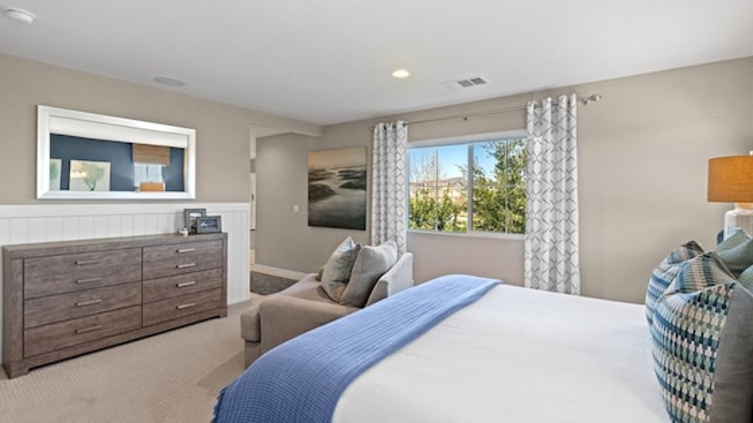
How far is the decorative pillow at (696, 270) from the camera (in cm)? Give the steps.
Edges: (664, 293), (735, 277)
Actual size ≈ 23.9 cm
Size in pixels = √((735 - 664)² + (293 - 277)²) = 73 px
Focal length ≈ 360 px
Distance = focal length × actual size / size in pixels = 360 × 23.9 / 73 = 117.9 cm
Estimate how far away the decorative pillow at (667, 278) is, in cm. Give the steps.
Edges: (699, 244), (645, 317)
Actual size ≈ 42.9 cm
Size in pixels = √((699 - 645)² + (317 - 244)²) = 91 px
Distance = focal length × actual size / size in pixels = 360 × 42.9 / 91 = 169.7 cm
